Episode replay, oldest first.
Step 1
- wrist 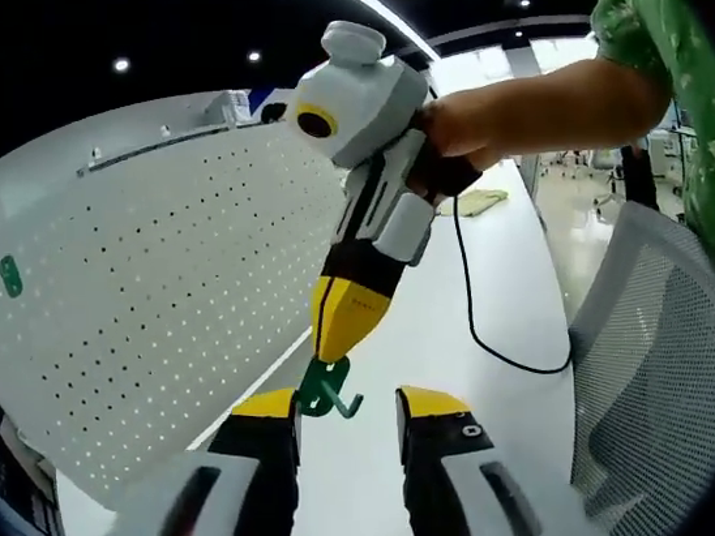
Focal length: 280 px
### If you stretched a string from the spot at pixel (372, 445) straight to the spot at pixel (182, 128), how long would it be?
3312 millimetres.

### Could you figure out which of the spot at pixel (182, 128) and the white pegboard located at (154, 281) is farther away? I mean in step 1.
The spot at pixel (182, 128).

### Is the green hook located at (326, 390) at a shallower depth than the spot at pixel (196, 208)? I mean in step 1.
Yes.

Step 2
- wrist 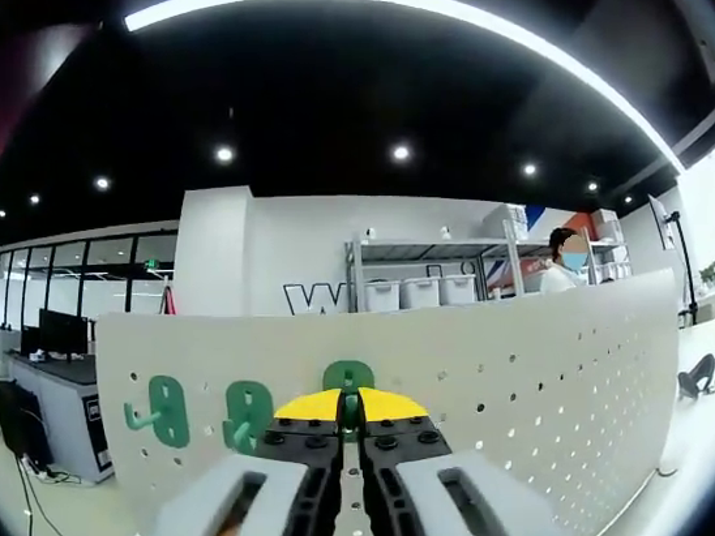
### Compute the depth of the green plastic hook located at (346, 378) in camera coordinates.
128 millimetres.

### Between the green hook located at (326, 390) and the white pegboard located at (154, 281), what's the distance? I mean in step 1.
260 millimetres.

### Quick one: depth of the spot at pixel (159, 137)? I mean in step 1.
1664 millimetres.

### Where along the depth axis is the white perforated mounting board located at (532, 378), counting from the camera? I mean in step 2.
146 millimetres.

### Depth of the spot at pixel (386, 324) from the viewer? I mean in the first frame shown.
442 millimetres.

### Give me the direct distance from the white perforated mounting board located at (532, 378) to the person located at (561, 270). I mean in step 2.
1459 millimetres.

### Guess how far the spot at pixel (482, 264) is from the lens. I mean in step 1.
511 millimetres.

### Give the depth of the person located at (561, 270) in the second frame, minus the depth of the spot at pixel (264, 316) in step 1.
800 millimetres.

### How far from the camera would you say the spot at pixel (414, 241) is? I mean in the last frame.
2221 millimetres.

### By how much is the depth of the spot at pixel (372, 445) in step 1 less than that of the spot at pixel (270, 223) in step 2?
2451 millimetres.

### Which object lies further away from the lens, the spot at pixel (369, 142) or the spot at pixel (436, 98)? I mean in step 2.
The spot at pixel (369, 142).

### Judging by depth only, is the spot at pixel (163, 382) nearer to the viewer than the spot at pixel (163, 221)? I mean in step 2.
Yes.

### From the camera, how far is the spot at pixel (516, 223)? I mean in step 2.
2477 millimetres.

